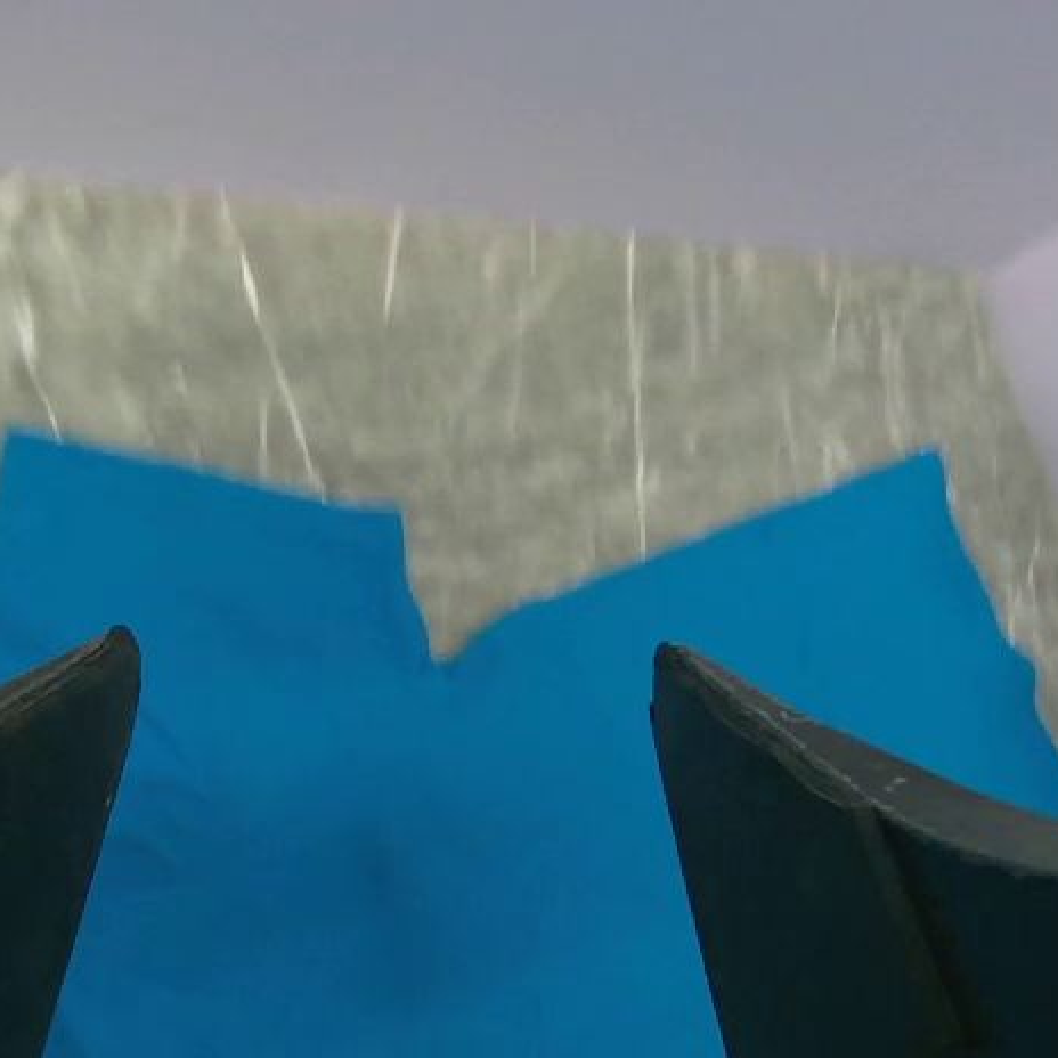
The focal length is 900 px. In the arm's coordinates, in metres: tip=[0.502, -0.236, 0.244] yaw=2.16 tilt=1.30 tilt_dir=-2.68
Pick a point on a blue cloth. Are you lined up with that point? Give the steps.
Blue cloth: at (388, 872)
Going straight down, the gripper lands at: (172, 801)
Error right in the picture ≈ 0.087 m
Error up in the picture ≈ -0.022 m
Picture right, in the arm's axes = (cos(yaw), sin(yaw)) = (cos(2.16), sin(2.16)) = (-0.556, 0.831)
Picture up, in the arm's axes = (-sin(yaw), cos(yaw)) = (-0.831, -0.556)
Move = error right × picture right + error up × picture up = 0.087 × (-0.556, 0.831) + (-0.022) × (-0.831, -0.556) = (-0.030, 0.085) m
New position = tip + move = (0.502, -0.236) + (-0.030, 0.085) = (0.472, -0.151) m
Length of the move = √((-0.030)² + 0.085²) = 0.090 m
Lined up (within 0.02 m)? 0.090 ≥ 0.02, so no
